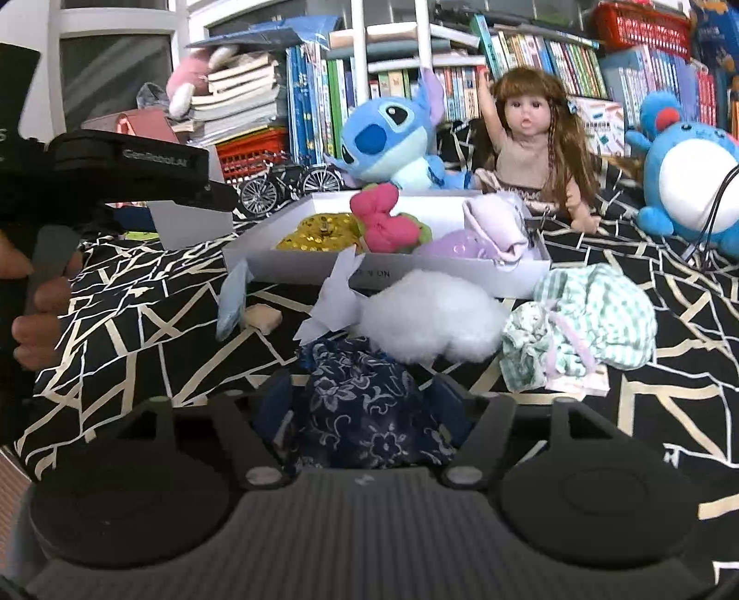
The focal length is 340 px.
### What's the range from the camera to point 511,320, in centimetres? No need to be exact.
Approximately 18 centimetres

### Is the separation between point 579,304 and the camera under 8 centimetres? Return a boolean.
False

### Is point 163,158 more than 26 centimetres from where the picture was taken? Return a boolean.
False

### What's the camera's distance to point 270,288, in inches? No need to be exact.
Approximately 12 inches

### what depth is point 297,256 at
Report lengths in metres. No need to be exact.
Approximately 0.30 metres

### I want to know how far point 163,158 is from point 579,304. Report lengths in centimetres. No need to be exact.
Approximately 22 centimetres

